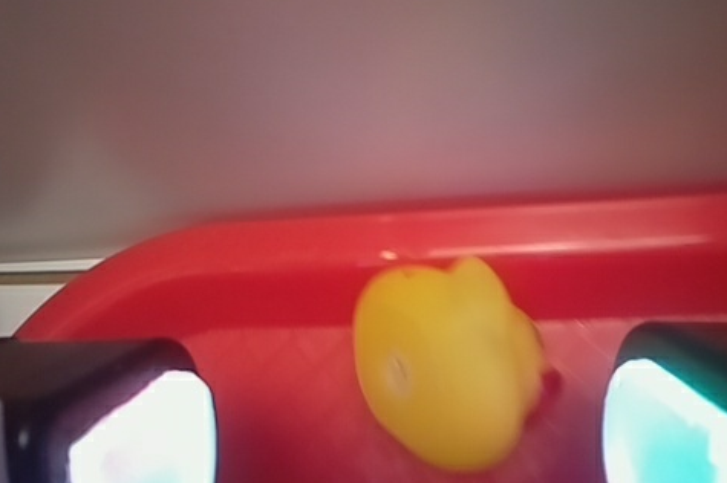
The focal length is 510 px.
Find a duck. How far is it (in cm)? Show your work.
Position in the image: (447, 361)
Opposite edges: (438, 269), (463, 471)
Span in the image = √((463 − 438)² + (471 − 269)²) = 204 px
Actual span ≈ 3.2 cm
Distance from the camera = focal length × actual span ÷ span in the image = 510 × 3.2 ÷ 204 = 8.0 cm
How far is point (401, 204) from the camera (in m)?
0.109
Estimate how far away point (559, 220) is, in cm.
9.4
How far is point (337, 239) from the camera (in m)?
0.101
